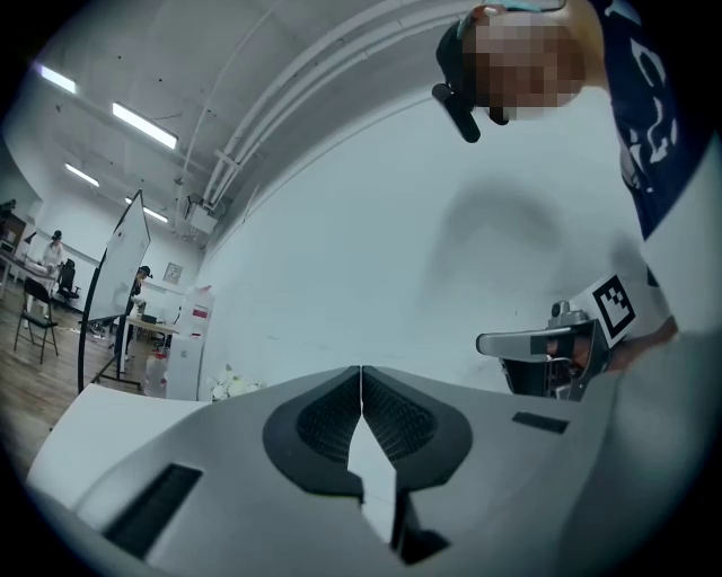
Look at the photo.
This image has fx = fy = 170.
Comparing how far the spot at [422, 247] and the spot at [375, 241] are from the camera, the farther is the spot at [375, 241].
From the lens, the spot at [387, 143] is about 572 millimetres away.
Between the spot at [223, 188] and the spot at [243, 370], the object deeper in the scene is the spot at [223, 188].
